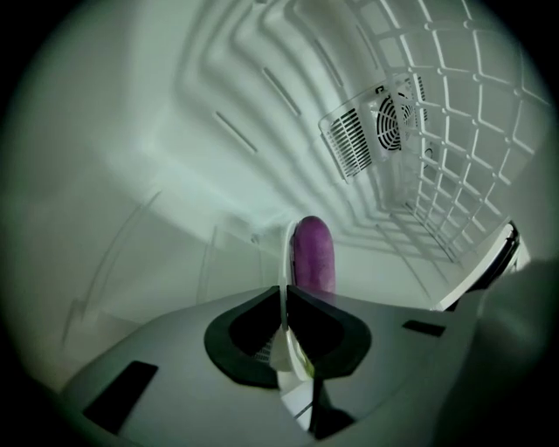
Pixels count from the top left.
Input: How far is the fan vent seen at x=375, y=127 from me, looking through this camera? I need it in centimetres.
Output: Approx. 12.4 centimetres
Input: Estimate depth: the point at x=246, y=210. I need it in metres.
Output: Approx. 0.187 metres
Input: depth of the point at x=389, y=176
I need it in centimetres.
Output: Approx. 19.1 centimetres
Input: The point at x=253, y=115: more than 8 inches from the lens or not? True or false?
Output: False
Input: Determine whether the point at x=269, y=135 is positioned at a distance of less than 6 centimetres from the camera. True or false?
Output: False
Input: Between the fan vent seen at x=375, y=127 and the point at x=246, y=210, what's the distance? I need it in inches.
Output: Approx. 8.1 inches
